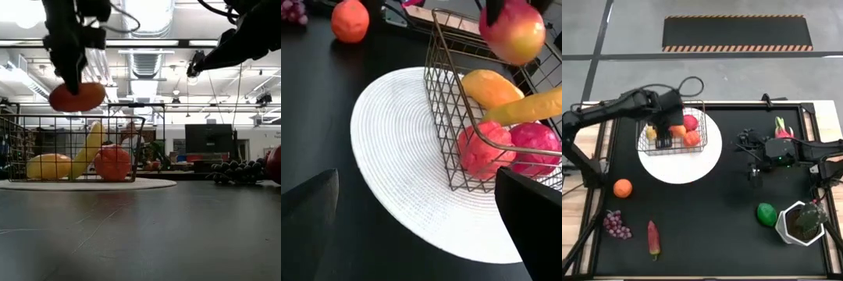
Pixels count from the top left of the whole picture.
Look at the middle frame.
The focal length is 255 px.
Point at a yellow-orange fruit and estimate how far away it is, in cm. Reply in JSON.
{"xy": [489, 86], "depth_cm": 44.4}
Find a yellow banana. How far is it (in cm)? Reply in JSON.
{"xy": [548, 101], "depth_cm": 34.0}
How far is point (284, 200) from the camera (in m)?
0.08
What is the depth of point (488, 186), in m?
0.36
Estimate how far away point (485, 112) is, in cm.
46.9
